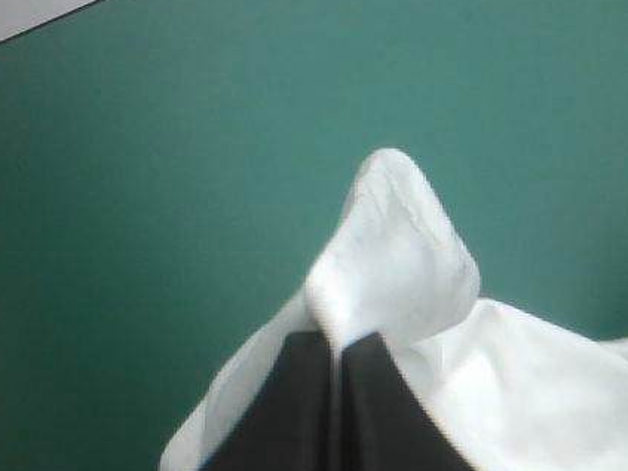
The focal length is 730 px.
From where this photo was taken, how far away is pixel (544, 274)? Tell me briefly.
346 mm.
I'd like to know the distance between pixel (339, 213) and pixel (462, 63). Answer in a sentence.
It comes to 107 mm.
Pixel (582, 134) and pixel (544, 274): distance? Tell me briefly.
approx 78 mm
